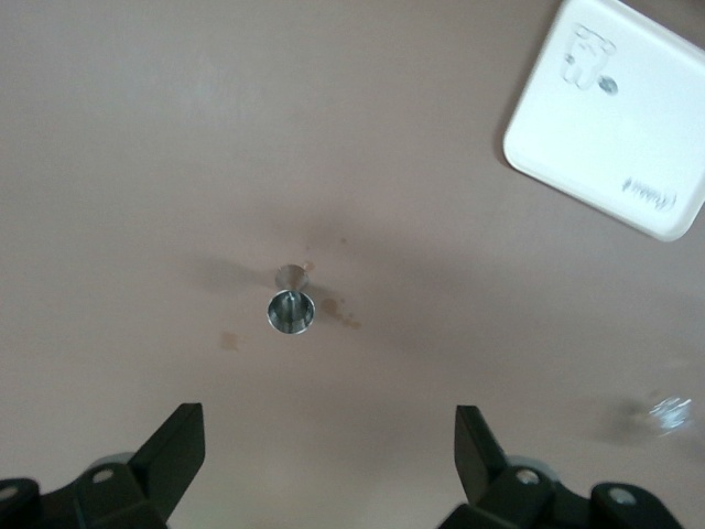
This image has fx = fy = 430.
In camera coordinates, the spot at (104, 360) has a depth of 526mm.
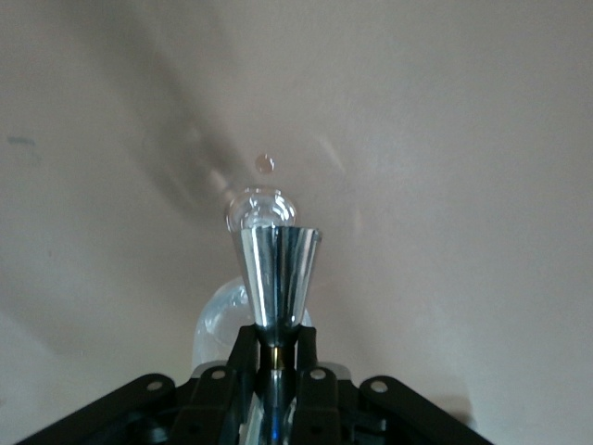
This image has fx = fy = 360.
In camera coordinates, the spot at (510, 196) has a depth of 350mm.
